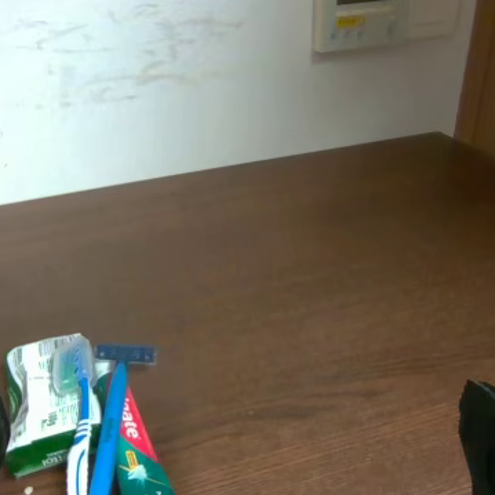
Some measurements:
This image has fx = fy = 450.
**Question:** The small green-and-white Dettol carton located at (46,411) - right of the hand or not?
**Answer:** No

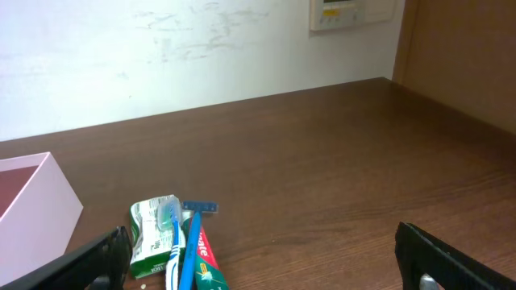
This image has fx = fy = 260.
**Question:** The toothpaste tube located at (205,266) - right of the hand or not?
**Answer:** No

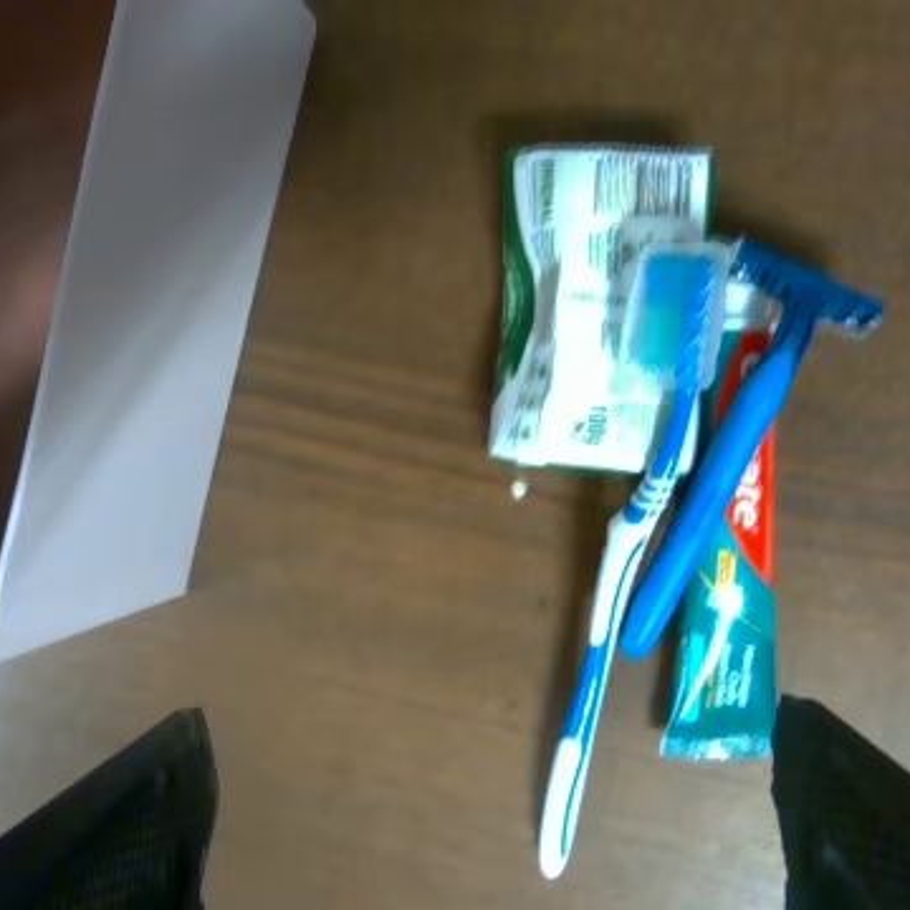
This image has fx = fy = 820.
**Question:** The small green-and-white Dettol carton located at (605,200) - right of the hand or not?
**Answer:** Yes

